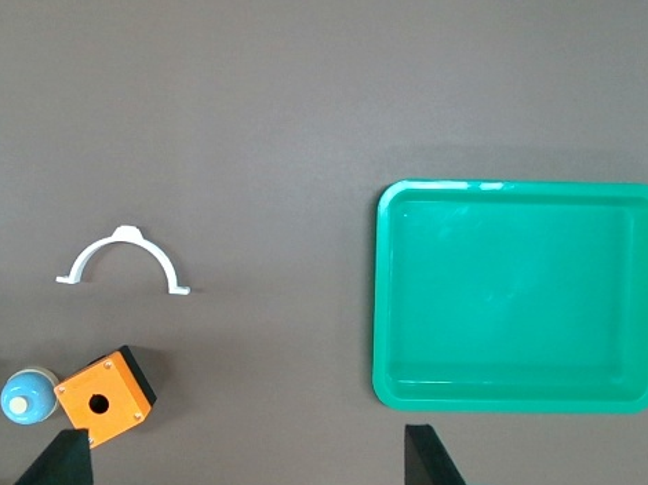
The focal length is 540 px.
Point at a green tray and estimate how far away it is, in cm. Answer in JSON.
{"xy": [520, 291], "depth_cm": 62.7}
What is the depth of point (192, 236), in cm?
62.4
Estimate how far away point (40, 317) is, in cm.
62.9
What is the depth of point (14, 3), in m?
0.610
